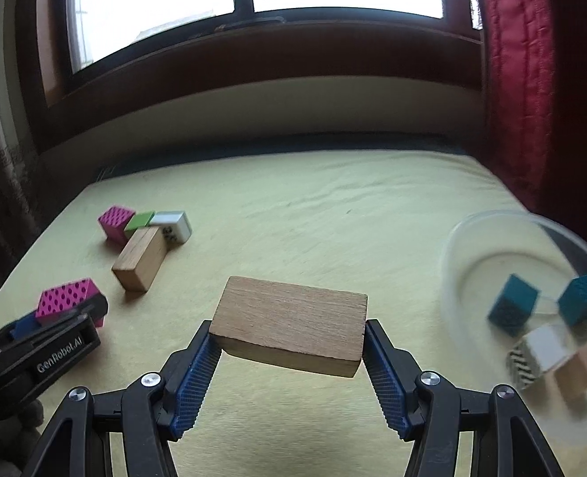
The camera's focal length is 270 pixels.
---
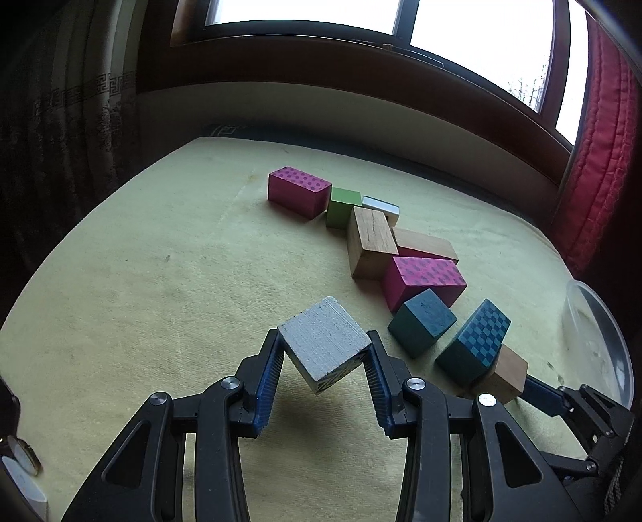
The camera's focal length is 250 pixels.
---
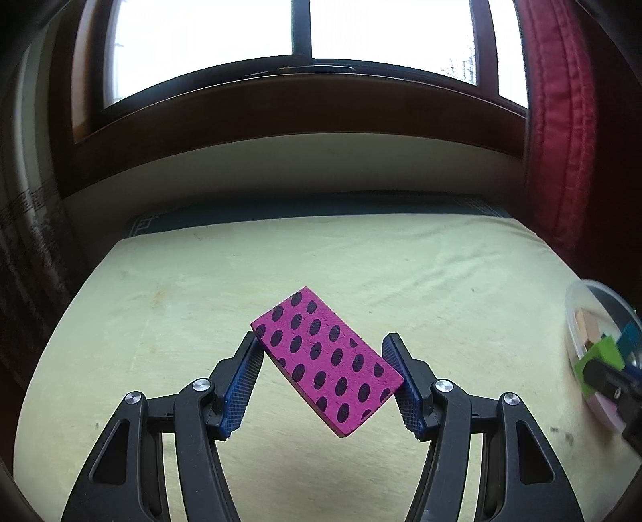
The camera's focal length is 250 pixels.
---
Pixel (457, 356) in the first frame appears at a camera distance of 6 in.
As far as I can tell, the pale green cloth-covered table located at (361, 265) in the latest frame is 10 in from the camera.
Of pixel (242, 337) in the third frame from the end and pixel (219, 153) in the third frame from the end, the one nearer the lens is pixel (242, 337) in the third frame from the end.
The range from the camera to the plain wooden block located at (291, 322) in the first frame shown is 4 in.
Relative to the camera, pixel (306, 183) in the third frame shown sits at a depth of 17 in.
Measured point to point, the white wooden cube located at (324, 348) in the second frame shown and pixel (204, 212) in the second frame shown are 8 in apart.
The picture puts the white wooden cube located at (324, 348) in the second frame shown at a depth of 4 in.
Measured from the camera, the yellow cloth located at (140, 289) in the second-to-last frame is 6 in away.
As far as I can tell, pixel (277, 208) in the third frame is 15 in from the camera.
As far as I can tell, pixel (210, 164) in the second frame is 12 in from the camera.
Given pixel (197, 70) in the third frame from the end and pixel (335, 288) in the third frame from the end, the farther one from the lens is pixel (197, 70) in the third frame from the end.
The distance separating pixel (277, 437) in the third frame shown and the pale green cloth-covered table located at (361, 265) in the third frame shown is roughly 7 in.
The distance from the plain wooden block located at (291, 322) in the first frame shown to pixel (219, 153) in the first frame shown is 17 in.
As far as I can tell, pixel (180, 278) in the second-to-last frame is 6 in from the camera.
